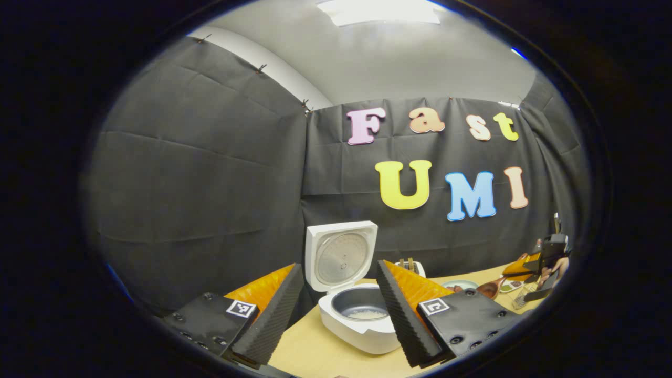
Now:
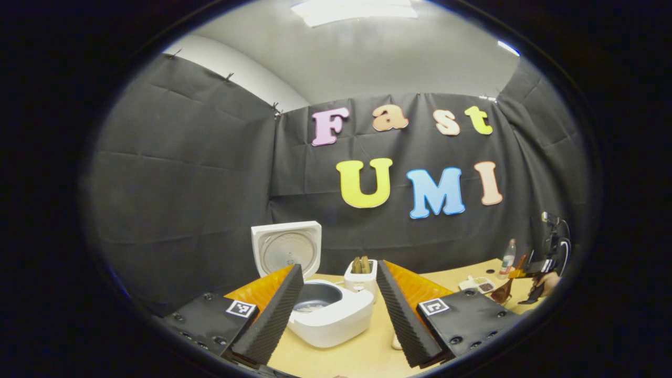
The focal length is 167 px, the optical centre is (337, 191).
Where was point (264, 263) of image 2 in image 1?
[318, 266]
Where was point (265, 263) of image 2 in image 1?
[319, 266]
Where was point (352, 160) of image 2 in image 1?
[391, 161]
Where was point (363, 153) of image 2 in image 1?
[402, 154]
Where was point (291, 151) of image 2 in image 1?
[325, 150]
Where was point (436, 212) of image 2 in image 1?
[470, 215]
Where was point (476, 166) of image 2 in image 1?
[506, 170]
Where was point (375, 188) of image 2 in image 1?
[415, 190]
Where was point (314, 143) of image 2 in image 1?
[350, 141]
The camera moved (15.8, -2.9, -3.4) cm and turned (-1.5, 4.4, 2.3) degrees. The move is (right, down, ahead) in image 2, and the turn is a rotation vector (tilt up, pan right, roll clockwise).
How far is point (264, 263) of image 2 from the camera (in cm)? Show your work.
Match in image 1: (318, 266)
Lens distortion: too large to triangulate
Depth: about 47.1 cm
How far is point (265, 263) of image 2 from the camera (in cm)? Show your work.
Match in image 1: (319, 266)
Lens distortion: too large to triangulate
Depth: about 47.4 cm
